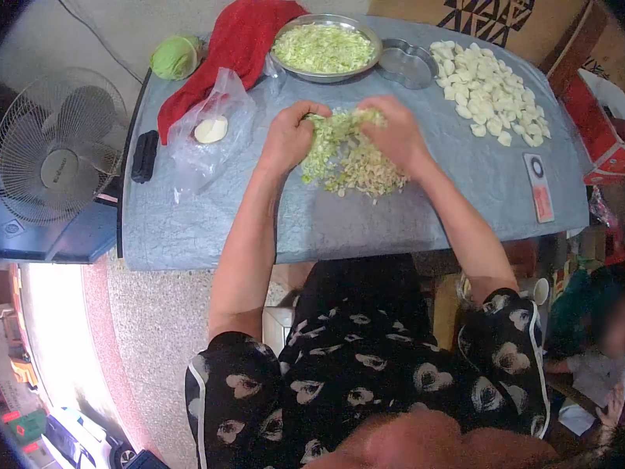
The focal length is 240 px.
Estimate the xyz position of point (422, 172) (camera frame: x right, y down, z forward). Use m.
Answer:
(0.150, -0.085, 0.297)

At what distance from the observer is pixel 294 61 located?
33.3 cm

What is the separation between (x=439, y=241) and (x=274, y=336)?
508mm

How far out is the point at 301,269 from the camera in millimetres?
1108

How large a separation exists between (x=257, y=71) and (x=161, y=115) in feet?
0.664

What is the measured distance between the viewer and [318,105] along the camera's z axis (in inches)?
13.32

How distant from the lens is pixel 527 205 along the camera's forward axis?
0.358m

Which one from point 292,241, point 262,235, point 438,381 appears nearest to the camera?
point 438,381

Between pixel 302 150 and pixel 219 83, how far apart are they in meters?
0.152

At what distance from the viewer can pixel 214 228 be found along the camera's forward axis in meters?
0.375

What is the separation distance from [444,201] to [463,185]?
0.393 ft

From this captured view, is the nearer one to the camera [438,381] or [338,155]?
[438,381]

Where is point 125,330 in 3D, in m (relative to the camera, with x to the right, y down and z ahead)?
(-1.168, 0.600, 1.066)

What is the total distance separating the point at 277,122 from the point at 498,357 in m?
0.426

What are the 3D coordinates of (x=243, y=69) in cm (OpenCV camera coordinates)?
(-13.0, -30.6, 35.6)

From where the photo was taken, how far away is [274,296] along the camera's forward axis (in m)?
1.066

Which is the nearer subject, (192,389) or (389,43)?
(192,389)

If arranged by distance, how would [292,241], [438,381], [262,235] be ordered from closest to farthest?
[438,381]
[262,235]
[292,241]

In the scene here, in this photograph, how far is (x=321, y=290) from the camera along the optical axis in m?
0.519

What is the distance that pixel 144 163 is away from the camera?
384 mm

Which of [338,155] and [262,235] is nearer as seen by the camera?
[262,235]

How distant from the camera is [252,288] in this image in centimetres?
32.4

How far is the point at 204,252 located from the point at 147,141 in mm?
278
